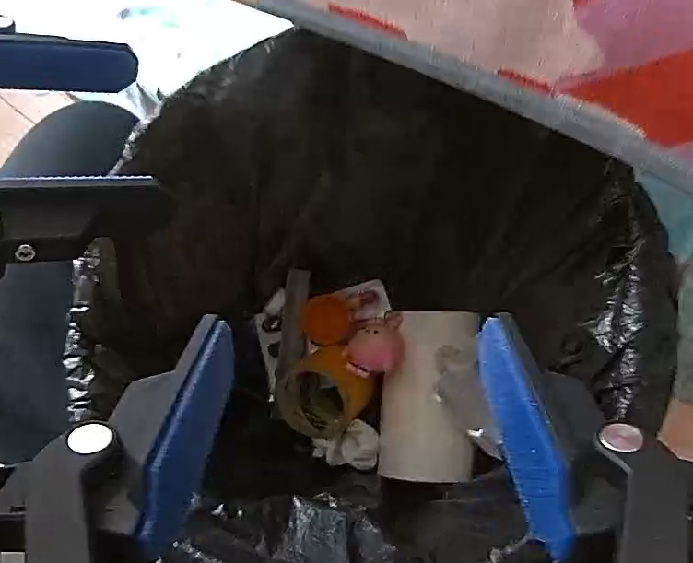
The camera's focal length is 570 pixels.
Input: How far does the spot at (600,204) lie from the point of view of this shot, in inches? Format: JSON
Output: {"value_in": 7.3}
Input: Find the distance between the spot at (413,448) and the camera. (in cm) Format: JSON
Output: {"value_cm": 31.2}
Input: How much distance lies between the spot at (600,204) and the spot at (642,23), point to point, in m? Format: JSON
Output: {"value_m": 0.093}
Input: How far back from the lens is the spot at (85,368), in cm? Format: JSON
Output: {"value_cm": 22.3}
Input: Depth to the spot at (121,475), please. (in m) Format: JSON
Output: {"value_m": 0.076}
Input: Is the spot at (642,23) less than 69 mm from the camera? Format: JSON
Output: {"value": false}
